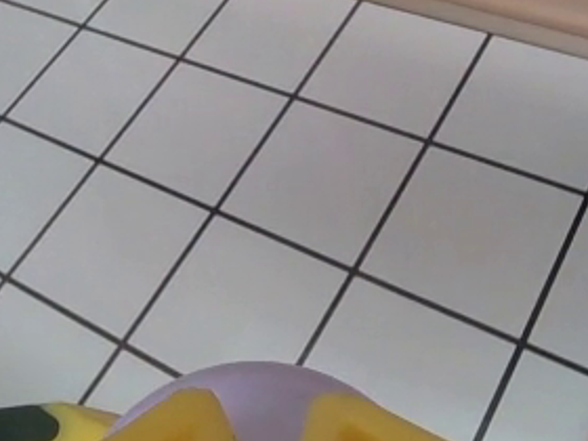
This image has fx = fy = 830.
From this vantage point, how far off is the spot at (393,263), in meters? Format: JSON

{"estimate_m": 0.484}

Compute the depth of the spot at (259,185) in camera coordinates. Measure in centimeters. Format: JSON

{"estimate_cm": 53.0}

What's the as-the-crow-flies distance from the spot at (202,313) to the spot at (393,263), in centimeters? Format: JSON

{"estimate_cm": 11.4}

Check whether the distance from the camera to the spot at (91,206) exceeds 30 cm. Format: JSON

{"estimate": true}

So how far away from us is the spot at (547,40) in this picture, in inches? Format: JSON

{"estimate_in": 21.6}

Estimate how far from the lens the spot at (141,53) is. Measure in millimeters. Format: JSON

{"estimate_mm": 616}

